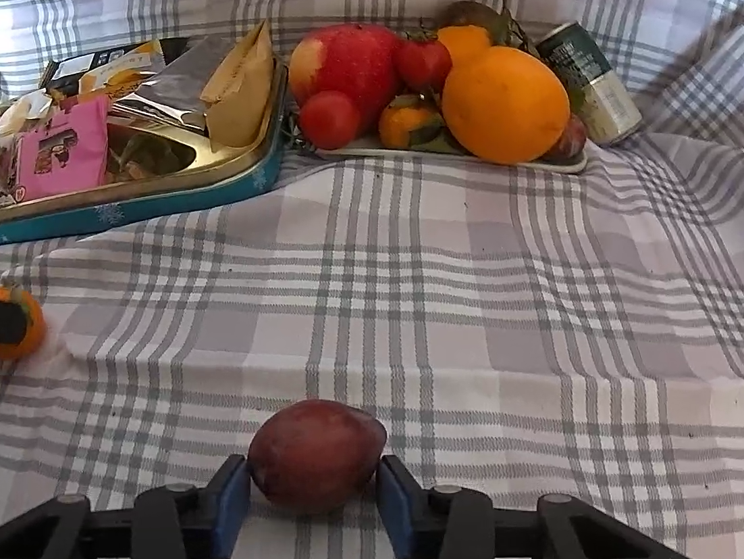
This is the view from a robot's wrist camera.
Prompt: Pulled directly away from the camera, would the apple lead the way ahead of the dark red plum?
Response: yes

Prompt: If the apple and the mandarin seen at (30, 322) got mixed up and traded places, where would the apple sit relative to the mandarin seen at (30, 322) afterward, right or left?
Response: left

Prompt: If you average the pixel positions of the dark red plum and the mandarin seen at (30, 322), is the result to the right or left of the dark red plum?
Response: left

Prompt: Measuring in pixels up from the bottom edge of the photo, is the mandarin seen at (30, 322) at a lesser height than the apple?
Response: yes

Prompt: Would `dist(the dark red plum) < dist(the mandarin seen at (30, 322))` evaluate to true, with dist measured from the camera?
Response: yes

